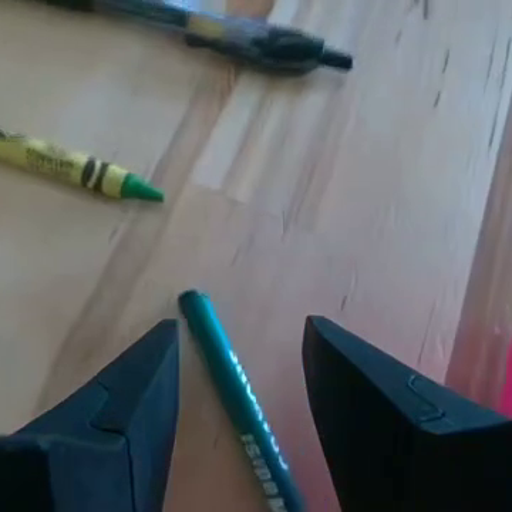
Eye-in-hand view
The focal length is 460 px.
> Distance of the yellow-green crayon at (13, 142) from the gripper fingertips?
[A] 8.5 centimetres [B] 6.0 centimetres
A
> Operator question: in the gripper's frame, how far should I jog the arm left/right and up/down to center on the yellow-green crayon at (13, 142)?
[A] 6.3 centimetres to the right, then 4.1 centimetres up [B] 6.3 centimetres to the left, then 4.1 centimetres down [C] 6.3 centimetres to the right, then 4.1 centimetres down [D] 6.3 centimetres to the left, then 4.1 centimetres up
D
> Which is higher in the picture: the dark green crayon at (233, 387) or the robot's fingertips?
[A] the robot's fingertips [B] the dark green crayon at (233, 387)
A
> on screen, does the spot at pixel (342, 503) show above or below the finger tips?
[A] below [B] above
A
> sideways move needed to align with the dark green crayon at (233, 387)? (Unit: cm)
0.1 centimetres to the left
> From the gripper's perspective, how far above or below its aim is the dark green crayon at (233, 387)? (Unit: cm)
1.4 centimetres down
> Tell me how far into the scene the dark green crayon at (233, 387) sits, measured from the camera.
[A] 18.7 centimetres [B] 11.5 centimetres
B
